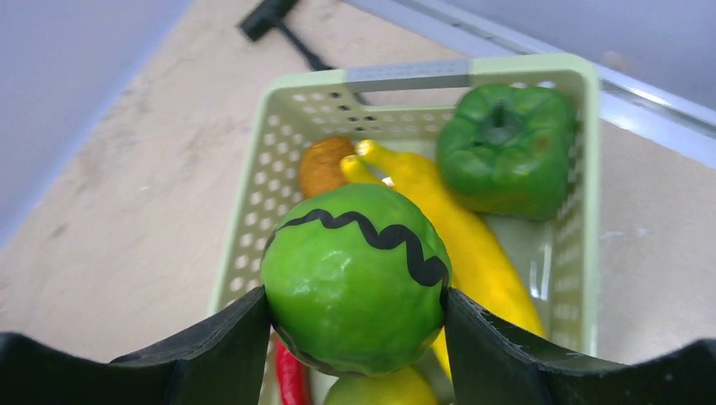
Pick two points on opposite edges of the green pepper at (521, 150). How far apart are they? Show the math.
Real size ≈ 6.6 cm
Opposite edges: (438, 139), (568, 157)
Apparent size = sqrt((568 - 438)^2 + (157 - 139)^2) = 131 px
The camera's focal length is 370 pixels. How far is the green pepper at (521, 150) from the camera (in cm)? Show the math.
Depth = focal length * real size / apparent size = 370 * 6.6 / 131 = 18.6 cm
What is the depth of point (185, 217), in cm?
37.0
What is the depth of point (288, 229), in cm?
12.6
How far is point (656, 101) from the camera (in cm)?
26.6
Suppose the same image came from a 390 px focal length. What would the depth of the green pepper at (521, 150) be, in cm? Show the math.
Depth = focal length * real size / apparent size = 390 * 6.6 / 131 = 19.6 cm
